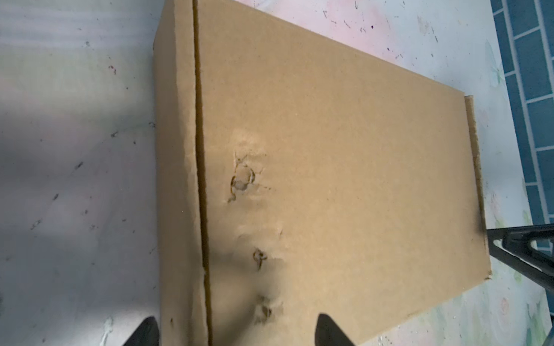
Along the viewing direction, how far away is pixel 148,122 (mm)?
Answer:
Roughly 135 mm.
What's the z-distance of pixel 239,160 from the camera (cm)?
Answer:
Roughly 11.0 cm.
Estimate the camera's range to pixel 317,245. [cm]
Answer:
Roughly 13.3 cm.
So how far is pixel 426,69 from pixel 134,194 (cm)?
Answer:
Roughly 38.8 cm.
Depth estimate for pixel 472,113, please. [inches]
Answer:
Roughly 11.2 in.
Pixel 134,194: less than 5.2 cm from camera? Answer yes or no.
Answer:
No.
